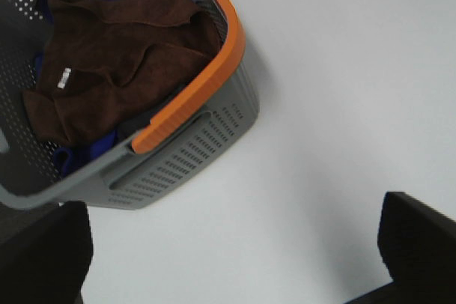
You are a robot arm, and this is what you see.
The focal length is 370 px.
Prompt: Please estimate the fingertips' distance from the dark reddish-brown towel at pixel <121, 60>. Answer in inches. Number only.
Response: 15.9

